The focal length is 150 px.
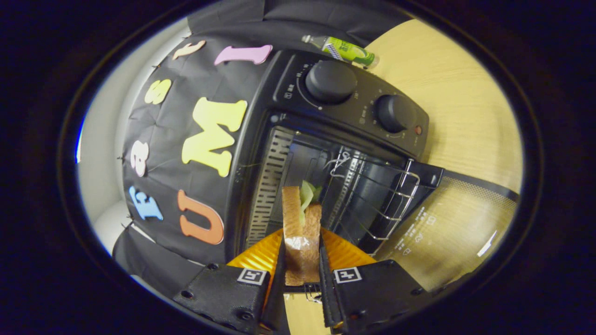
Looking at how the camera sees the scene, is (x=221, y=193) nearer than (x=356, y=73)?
No

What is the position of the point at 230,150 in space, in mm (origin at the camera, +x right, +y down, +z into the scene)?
(-296, -109, 580)

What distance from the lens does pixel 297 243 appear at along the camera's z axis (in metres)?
0.103

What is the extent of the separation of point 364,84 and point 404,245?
7.66 inches

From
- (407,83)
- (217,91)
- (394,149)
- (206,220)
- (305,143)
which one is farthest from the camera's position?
(206,220)

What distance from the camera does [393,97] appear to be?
3.67 inches

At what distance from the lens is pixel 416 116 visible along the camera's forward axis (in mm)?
105

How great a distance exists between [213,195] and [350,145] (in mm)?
689

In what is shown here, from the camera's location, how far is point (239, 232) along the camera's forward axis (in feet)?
0.396

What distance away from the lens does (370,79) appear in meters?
0.093

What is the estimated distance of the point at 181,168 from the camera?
613mm

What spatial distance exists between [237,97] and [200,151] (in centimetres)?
33.2

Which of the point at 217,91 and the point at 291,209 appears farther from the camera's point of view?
the point at 217,91

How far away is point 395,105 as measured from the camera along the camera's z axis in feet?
0.304

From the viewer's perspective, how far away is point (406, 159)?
0.418 feet

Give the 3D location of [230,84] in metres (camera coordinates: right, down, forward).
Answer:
(-0.328, -0.469, 0.532)

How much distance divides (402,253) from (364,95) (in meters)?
0.192

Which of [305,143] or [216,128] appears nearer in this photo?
[305,143]

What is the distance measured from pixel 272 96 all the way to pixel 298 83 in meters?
0.021

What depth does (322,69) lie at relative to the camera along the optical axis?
7.7 centimetres

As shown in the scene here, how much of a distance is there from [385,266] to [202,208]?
31.59 inches

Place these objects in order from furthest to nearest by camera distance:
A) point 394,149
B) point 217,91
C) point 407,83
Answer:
1. point 217,91
2. point 407,83
3. point 394,149

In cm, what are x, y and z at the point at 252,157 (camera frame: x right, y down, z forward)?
(-3.4, -1.3, 10.2)
